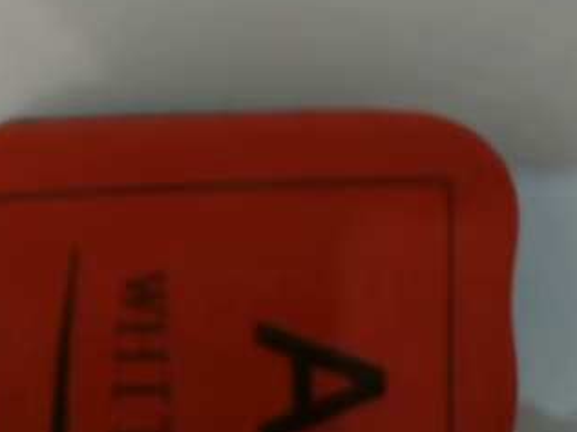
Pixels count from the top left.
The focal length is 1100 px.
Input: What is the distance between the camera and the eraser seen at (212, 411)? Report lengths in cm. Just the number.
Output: 10.0
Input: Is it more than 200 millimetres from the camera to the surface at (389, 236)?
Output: No.
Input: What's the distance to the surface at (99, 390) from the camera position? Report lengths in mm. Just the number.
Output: 99
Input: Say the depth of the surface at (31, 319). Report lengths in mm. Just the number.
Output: 98
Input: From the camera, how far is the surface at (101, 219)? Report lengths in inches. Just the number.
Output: 3.9
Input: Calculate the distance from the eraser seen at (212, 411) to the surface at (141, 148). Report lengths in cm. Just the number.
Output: 2.5
